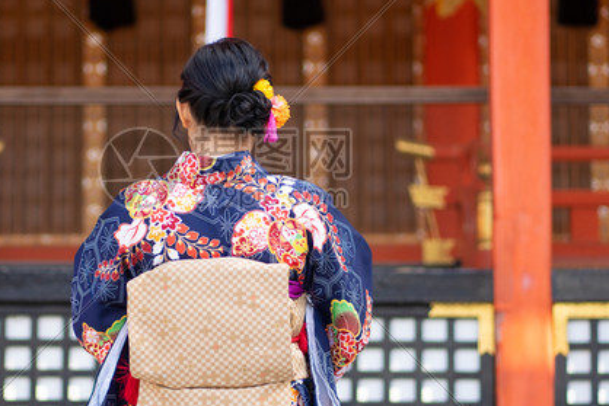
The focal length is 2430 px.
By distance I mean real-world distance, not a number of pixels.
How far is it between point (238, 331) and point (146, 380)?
0.29 metres

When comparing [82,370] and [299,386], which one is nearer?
[299,386]

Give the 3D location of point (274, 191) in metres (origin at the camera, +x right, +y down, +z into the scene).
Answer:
(-0.07, -0.03, 5.42)

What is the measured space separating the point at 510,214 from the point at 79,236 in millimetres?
6789

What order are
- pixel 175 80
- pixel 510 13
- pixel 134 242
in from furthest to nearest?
pixel 175 80 > pixel 510 13 > pixel 134 242

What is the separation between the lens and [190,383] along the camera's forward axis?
5208 mm

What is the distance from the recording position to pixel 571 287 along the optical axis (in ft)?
28.6

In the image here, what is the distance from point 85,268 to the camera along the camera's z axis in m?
5.58

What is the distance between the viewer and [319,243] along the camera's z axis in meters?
5.39

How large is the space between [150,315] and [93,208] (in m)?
9.68

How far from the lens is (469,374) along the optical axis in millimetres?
8651

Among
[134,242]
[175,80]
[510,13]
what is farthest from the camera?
[175,80]

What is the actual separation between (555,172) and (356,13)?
1.55m

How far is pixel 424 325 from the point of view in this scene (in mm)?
8706

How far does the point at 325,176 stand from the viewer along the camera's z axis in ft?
47.9

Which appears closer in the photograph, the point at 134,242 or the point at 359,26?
the point at 134,242

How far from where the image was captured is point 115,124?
15.0 meters

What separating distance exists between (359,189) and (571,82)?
1.44 metres

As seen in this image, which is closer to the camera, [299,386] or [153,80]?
[299,386]

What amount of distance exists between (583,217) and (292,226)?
360 inches

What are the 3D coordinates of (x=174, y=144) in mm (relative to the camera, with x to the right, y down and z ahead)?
(-709, -317, 13207)

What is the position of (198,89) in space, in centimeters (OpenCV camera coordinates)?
(-22, -24, 517)

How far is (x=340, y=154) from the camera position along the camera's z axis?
1461 centimetres
